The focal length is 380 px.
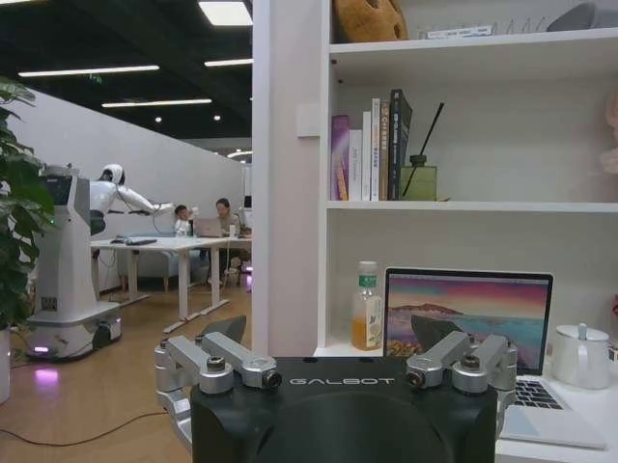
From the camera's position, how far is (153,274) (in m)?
4.734

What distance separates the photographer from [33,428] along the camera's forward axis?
6.022 ft

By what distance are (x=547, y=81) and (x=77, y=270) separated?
111.53 inches

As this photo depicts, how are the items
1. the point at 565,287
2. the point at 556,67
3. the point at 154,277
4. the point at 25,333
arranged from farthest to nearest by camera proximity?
1. the point at 154,277
2. the point at 25,333
3. the point at 565,287
4. the point at 556,67

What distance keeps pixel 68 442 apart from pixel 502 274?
200.7 cm

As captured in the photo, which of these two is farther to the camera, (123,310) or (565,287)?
(123,310)

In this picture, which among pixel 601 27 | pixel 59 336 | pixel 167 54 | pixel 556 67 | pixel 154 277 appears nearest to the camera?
pixel 601 27

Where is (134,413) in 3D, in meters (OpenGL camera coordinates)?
(-0.923, -0.927, -1.980)

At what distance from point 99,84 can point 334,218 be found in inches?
274.54

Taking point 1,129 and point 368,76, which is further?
point 1,129

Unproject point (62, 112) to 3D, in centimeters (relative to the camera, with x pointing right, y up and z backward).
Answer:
(-253.7, 127.5, -384.8)

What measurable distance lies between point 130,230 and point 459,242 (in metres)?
4.438

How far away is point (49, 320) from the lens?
2.548 m

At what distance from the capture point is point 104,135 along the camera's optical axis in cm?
437.1

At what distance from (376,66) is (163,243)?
3273 mm

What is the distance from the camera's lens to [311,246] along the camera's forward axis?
44.58 inches

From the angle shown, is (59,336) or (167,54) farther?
(167,54)

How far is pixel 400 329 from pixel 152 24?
542.7 centimetres

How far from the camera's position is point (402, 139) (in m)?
0.929

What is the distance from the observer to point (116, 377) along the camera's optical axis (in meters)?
2.375

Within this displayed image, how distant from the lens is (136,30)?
480.9cm

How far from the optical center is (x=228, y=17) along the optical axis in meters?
4.730

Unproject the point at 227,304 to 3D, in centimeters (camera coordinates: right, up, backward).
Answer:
(-93.4, -75.7, -426.8)
